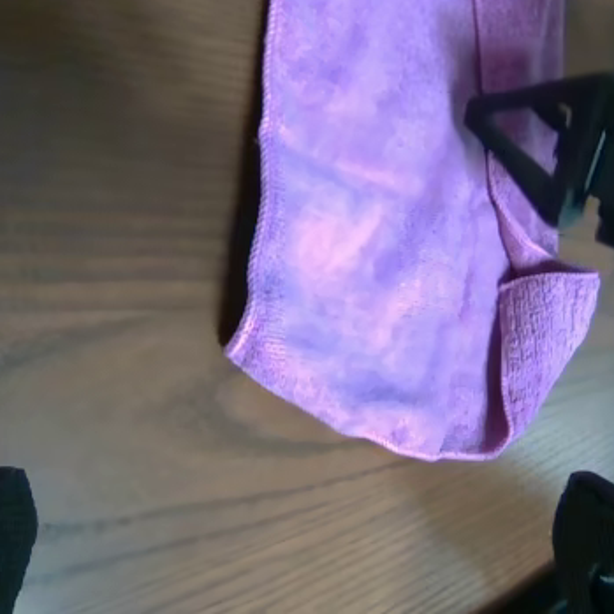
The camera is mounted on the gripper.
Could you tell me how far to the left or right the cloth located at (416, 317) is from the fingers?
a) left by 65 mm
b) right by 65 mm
b
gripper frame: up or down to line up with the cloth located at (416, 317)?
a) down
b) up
a
